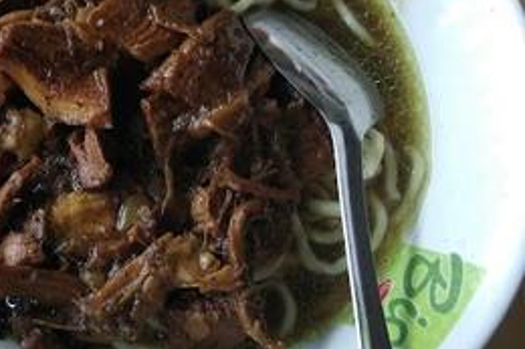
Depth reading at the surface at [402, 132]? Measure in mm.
Around 392 mm

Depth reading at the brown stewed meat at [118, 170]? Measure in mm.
Around 368 mm

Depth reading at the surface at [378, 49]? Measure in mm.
Around 409 mm

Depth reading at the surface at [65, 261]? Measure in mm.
Around 358 mm

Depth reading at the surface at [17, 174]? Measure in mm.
Around 365 mm

